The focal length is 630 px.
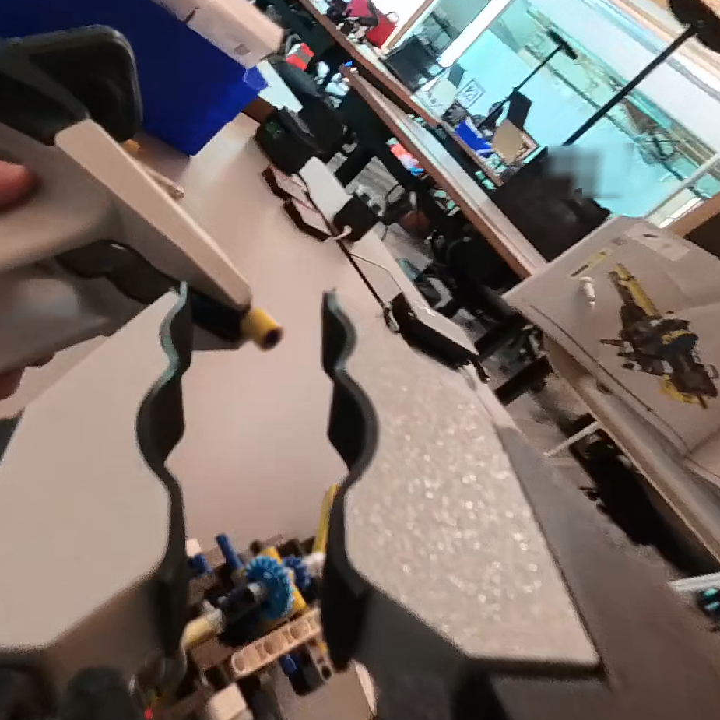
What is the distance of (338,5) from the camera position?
245.5 cm

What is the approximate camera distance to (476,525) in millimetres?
81

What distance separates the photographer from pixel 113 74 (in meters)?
0.24

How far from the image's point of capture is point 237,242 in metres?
0.55

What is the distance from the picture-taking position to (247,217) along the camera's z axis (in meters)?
0.61

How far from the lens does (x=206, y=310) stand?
0.14 meters

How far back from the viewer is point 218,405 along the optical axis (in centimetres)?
36.7

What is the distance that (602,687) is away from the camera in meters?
0.07

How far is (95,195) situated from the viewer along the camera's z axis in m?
0.14
